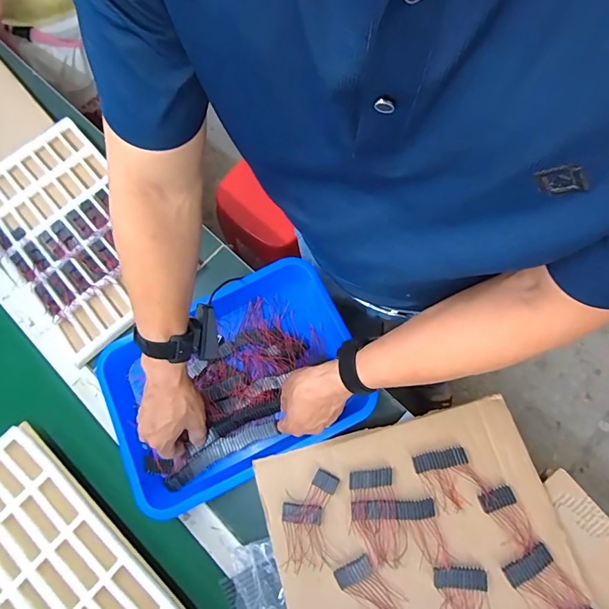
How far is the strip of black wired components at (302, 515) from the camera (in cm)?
51.8
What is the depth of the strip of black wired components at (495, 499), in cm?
51.5
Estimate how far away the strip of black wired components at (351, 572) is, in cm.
50.1
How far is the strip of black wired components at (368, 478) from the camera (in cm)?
52.9
